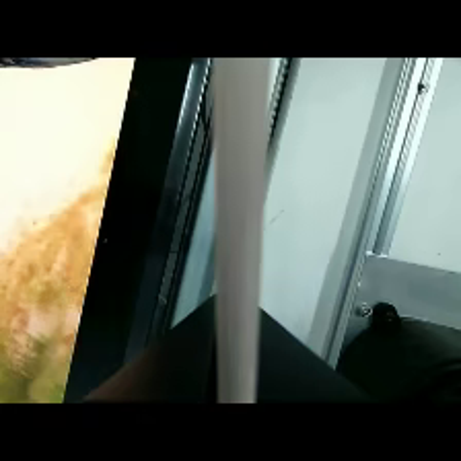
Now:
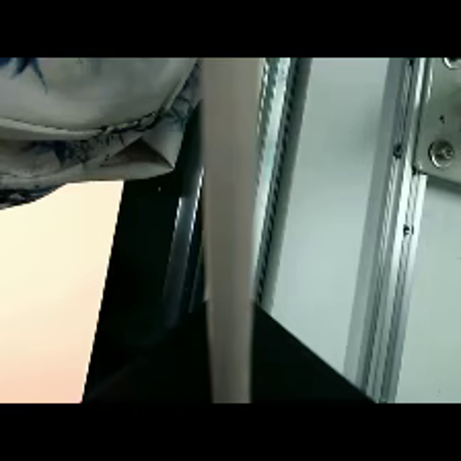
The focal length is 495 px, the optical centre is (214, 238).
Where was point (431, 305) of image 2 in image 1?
[441, 169]
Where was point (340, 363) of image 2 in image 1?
[342, 215]
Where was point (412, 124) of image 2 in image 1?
out of view
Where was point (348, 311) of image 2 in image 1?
[354, 167]
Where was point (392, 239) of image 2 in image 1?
[405, 98]
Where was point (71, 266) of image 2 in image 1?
[92, 102]
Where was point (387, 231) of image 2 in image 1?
[402, 90]
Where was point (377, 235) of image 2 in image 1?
[392, 94]
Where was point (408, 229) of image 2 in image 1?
[424, 88]
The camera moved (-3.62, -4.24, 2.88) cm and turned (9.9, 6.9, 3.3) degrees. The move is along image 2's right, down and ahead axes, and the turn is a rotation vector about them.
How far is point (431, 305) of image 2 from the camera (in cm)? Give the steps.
Same point in image 1: (441, 169)
Lens distortion: small
With the camera's turn undone = (441, 169) rotated by (-9.9, -6.9, -3.3) degrees = (369, 246)
Shift in x = 369 − 431 = -62 px
Pixels from centre = 369 − 214 = 155 px
Depth = (focal length × move right − pixels from centre × move ahead) ÷ shift = (495 × (-3.62) − 155 × 2.88) ÷ (-62) = (-1791.9 − 446.4) ÷ (-62) = -2238.3 ÷ (-62) = 36.1 cm
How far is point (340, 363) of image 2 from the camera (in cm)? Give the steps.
Same point in image 1: (342, 215)
Lens distortion: small
With the camera's turn undone = (342, 215) rotated by (-9.9, -6.9, -3.3) degrees = (281, 295)
Shift in y = 295 − 363 = -68 px
Pixels from centre = 295 − 238 = 57 px
Depth = (focal length × move down − pixels from centre × move ahead) ÷ shift = (495 × (-4.24) − 57 × 2.88) ÷ (-68) = (-2098.8 − 164.16) ÷ (-68) = -2262.96 ÷ (-68) = 33.3 cm
